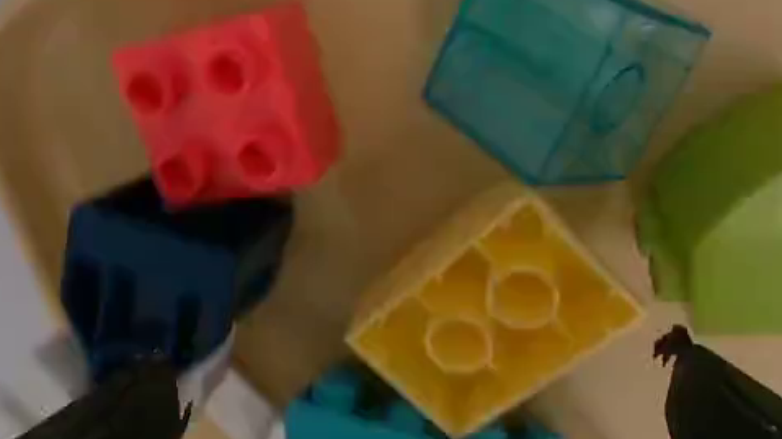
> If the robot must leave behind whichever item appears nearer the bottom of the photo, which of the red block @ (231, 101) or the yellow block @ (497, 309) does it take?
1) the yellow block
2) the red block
2
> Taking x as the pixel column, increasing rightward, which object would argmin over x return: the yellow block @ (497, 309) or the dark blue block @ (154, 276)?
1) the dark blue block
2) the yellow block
1
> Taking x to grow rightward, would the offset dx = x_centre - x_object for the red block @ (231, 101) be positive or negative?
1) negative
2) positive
2
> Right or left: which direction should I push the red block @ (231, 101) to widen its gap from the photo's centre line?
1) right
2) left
2
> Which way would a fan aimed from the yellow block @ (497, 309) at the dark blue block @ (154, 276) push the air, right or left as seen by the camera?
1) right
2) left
2
